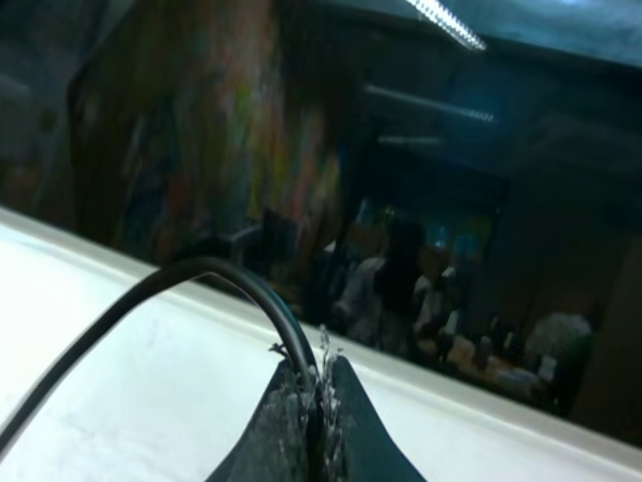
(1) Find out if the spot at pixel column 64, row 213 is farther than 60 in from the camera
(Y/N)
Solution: N
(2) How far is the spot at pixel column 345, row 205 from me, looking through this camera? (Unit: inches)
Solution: 23.5 in, roughly.
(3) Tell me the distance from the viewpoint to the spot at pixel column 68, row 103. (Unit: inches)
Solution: Maybe 27.5 in.
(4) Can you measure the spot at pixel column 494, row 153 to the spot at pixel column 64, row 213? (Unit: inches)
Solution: That's roughly 25.9 in.
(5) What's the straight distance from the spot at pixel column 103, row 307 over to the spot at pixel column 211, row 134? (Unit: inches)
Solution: Straight line: 11.4 in.
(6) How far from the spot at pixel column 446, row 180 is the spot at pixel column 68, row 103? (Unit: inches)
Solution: Approximately 24.1 in.
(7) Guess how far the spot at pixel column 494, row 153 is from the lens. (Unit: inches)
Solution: The spot at pixel column 494, row 153 sits about 21.9 in away.
